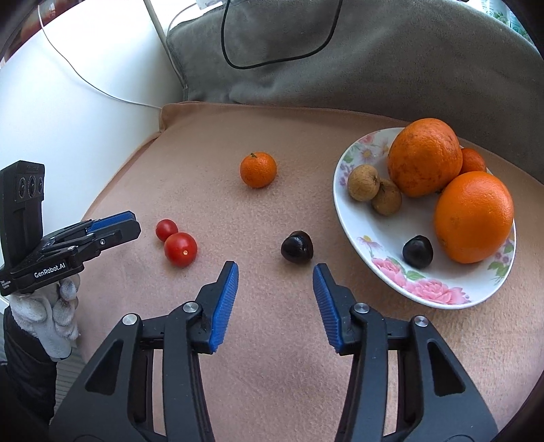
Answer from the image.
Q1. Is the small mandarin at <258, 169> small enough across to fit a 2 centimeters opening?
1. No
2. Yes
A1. 1.

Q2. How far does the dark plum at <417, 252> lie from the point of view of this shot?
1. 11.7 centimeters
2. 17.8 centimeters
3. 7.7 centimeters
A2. 1.

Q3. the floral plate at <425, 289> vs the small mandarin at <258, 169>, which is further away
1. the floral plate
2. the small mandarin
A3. 2.

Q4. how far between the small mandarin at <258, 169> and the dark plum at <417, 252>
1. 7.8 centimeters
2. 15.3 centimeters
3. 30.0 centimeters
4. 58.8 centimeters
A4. 2.

